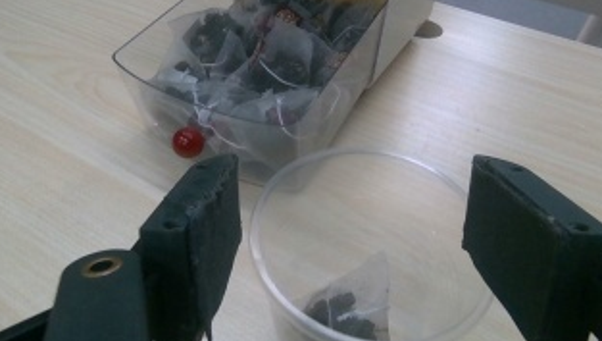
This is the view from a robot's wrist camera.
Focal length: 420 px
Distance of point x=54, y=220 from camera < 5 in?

No

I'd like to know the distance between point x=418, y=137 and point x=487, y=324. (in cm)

They're about 13.9 cm apart.

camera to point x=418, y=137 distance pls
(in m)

It's roughly 0.300 m from the lens.

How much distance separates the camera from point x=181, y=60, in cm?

I'd say 27.4 cm.

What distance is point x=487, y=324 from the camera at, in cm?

It's roughly 20.2 cm from the lens.

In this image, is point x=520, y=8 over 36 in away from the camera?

Yes

